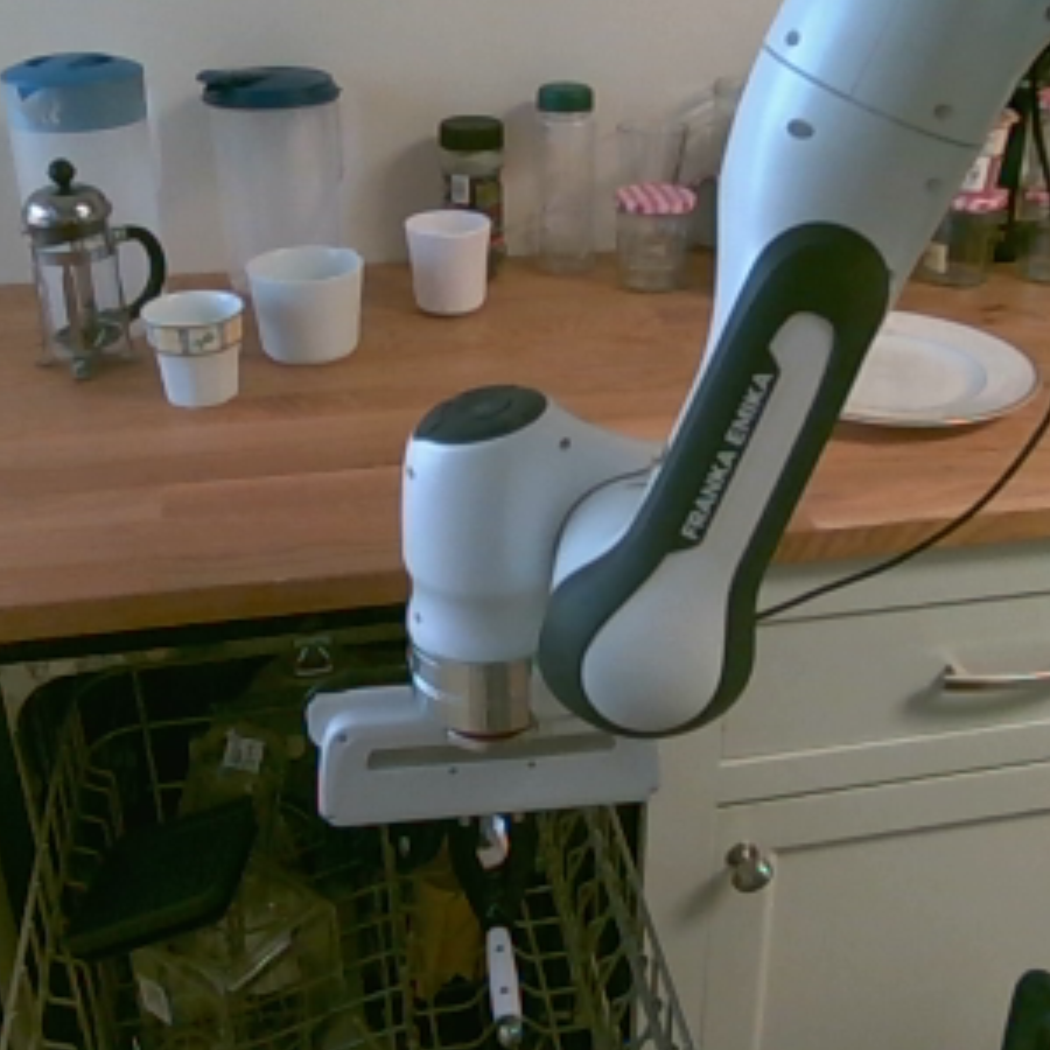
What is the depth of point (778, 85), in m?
0.616
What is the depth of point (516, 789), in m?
0.810
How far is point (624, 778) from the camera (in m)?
0.815
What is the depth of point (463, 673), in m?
0.744
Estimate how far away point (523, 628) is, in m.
0.743
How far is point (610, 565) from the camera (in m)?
0.633
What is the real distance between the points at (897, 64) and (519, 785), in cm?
45.1
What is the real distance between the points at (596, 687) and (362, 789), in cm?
22.0
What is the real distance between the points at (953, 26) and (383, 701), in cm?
46.0
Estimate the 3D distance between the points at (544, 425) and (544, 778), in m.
0.226
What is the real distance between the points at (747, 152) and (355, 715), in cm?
37.4
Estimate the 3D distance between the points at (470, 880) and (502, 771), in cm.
8.7
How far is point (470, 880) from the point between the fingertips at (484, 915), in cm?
4.1
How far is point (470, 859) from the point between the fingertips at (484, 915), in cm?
5.7
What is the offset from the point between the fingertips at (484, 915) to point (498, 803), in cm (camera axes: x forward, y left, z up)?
-5.8, -1.0, 8.5
